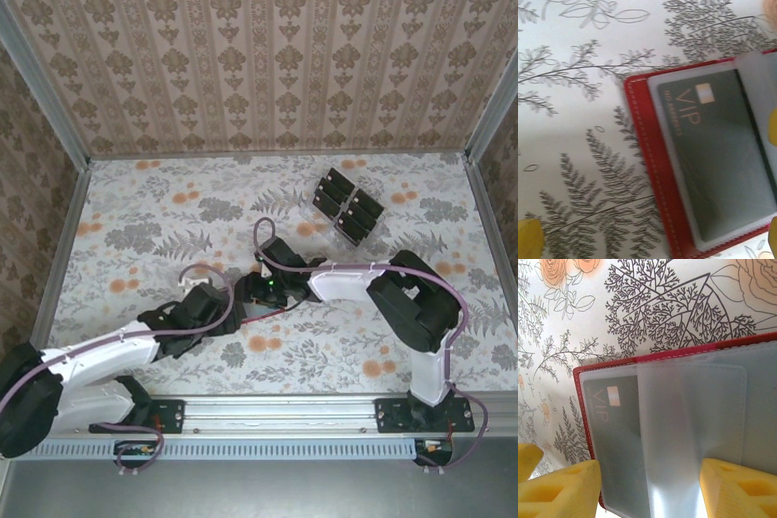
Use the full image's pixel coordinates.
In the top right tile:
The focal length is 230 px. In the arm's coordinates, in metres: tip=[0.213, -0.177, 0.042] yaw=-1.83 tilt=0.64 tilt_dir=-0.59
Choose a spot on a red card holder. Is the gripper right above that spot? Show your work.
Red card holder: at (646, 161)
Where the gripper would land: (643, 216)
Offset right in the picture ≈ 0.001 m
Offset up in the picture ≈ 0.029 m
Picture right, in the arm's axes = (cos(yaw), sin(yaw)) = (cos(-1.83), sin(-1.83)) = (-0.256, -0.967)
Picture up, in the arm's axes = (-sin(yaw), cos(yaw)) = (0.967, -0.256)
Move = offset right × picture right + offset up × picture up = 0.001 × (-0.256, -0.967) + 0.029 × (0.967, -0.256) = (0.028, -0.008) m
Goal = tip + move = (0.213, -0.177) + (0.028, -0.008) = (0.241, -0.185) m
Distance to move = √(0.028² + (-0.008)²) = 0.029 m
Lined up (within 0.02 m)? 0.029 ≥ 0.02, so no
